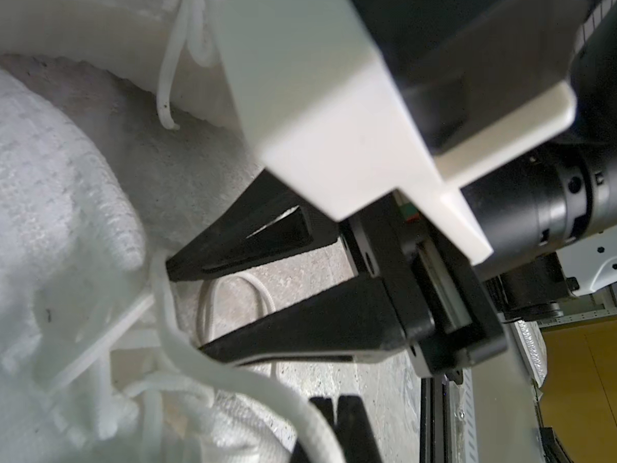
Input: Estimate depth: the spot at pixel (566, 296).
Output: 34 cm
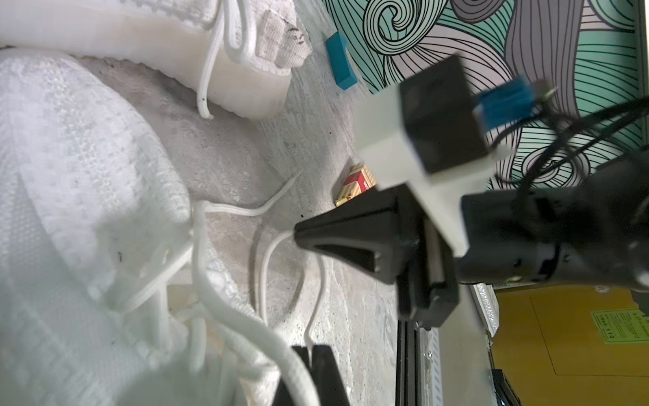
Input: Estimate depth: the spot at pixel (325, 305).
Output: 24 cm
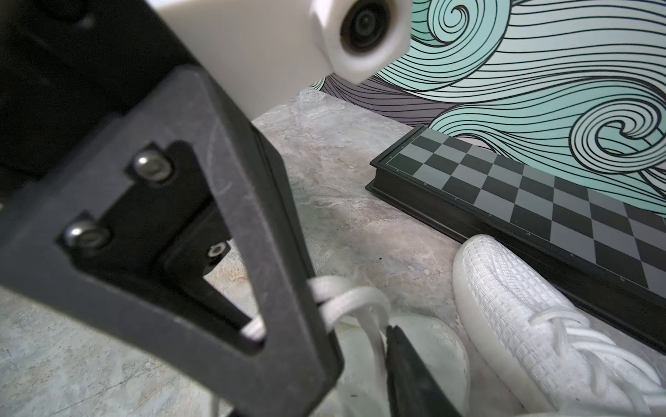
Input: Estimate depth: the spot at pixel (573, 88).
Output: 35 cm
